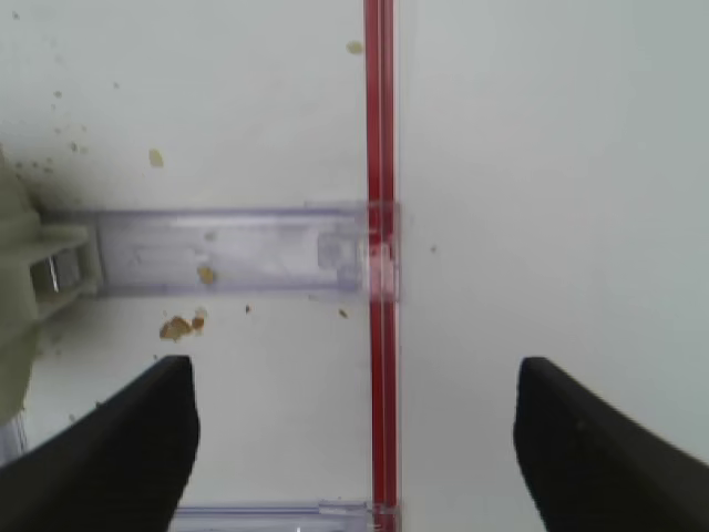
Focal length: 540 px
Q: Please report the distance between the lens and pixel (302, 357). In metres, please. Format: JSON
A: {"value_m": 0.226}
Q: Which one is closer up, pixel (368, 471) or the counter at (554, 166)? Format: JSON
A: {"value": "counter at (554, 166)"}
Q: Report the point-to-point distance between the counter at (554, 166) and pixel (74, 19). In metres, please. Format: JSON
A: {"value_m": 0.182}
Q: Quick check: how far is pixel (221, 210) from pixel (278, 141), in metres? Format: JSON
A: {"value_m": 0.035}
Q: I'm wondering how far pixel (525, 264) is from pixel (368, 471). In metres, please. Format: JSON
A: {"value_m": 0.113}
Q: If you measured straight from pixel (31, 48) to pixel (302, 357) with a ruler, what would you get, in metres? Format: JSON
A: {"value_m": 0.154}
